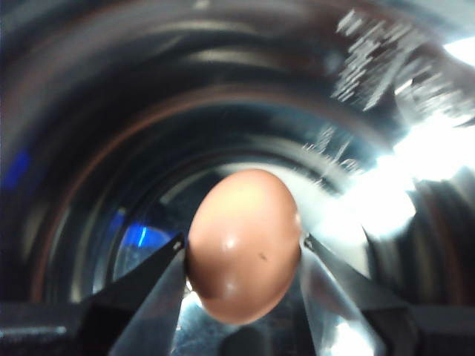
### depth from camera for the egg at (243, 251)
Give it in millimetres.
roughly 106 millimetres

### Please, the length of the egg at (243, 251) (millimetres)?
roughly 55 millimetres

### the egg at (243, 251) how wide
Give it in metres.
roughly 0.039 metres

